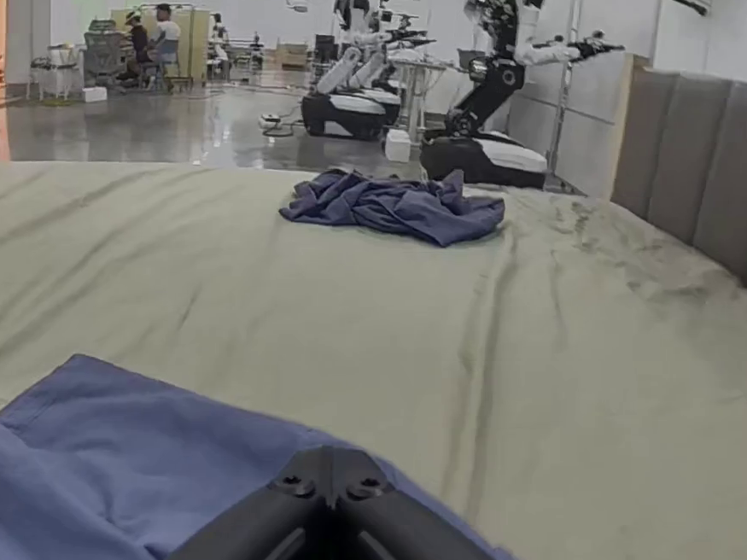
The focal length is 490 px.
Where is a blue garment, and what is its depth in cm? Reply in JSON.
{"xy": [426, 208], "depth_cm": 72.1}
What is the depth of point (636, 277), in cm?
64.0
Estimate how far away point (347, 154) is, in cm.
356.9
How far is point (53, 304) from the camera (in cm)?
43.2
